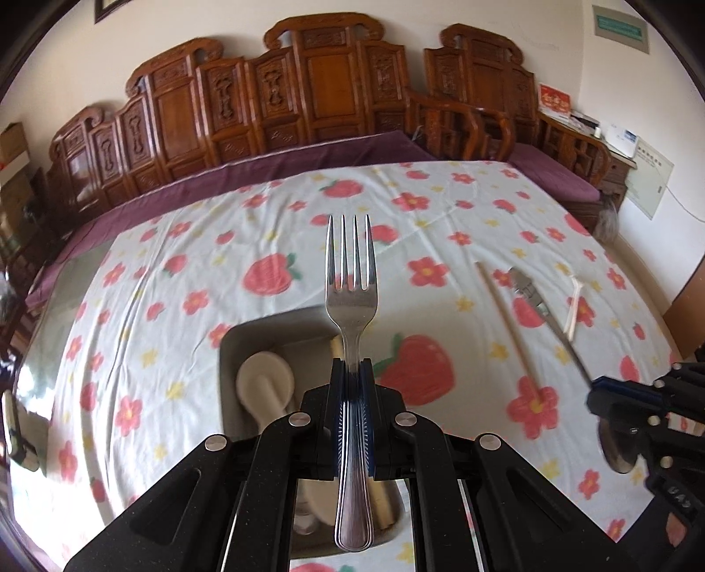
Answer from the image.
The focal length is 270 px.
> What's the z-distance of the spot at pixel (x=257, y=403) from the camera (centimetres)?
About 23 cm.
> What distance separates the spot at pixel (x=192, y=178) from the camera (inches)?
About 37 in.
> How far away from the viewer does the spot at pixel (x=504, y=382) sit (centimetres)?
About 24 cm.
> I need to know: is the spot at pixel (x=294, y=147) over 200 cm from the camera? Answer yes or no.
No.
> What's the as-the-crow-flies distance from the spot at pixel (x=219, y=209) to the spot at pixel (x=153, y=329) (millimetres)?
About 298 mm.
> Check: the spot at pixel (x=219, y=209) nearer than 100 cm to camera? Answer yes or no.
Yes.
